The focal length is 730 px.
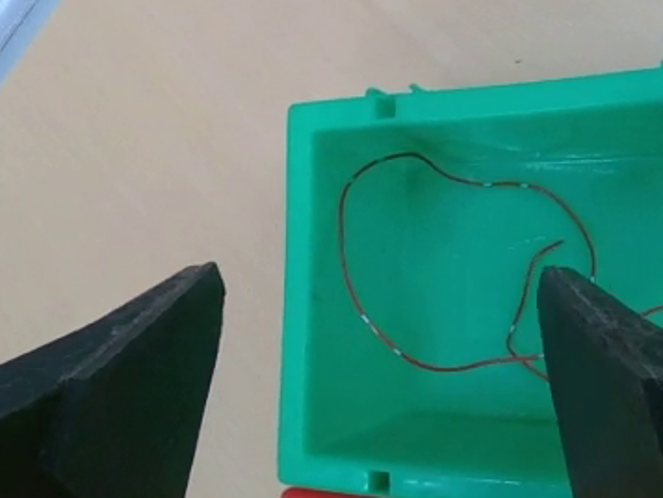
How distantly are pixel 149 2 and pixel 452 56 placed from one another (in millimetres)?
165

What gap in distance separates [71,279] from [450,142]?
229mm

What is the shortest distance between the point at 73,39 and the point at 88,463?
339 millimetres

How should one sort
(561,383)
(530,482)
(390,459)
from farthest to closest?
(390,459), (530,482), (561,383)

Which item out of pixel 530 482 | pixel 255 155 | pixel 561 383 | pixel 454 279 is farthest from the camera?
pixel 255 155

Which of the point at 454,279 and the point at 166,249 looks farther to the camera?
the point at 166,249

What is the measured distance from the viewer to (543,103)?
0.647 feet

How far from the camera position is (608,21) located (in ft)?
0.856

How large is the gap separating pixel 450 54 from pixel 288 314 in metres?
0.132

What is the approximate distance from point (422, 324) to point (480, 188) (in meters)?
0.057

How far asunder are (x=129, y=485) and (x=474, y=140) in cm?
15.7

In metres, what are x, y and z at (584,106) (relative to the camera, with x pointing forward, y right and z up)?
(0.192, 0.069, 0.039)

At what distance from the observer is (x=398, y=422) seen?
0.874ft

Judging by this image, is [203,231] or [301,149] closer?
[301,149]

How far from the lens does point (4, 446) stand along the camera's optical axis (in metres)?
0.077

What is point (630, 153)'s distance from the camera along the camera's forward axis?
24.6cm

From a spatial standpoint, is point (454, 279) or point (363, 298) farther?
point (454, 279)

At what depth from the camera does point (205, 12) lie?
13.75 inches

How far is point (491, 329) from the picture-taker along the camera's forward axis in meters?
0.275

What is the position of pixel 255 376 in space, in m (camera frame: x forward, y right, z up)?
(0.327, -0.032, -0.055)

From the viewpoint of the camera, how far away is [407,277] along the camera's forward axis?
28.7cm

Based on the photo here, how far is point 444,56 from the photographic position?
29.1 cm

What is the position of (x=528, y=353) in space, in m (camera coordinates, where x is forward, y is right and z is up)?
(0.268, 0.074, -0.039)
